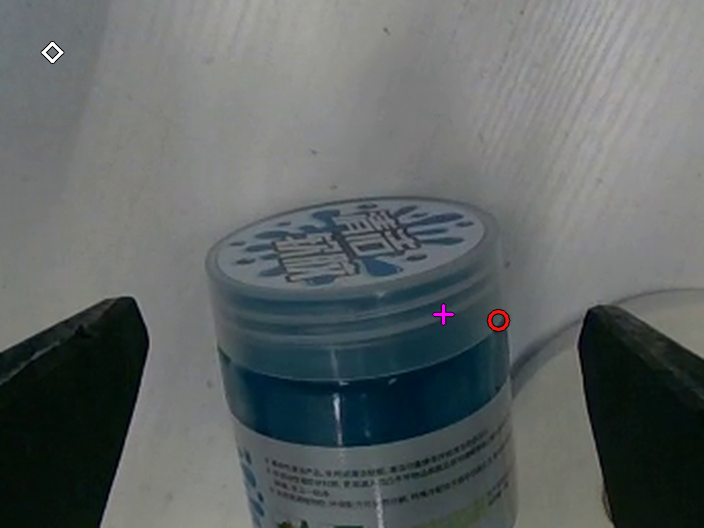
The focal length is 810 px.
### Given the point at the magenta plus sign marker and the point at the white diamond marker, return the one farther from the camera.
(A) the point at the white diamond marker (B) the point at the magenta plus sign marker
(A)

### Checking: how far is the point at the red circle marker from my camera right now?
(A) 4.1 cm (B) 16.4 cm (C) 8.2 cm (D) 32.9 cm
(B)

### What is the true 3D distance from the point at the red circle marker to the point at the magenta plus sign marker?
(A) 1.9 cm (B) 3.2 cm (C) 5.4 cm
(A)

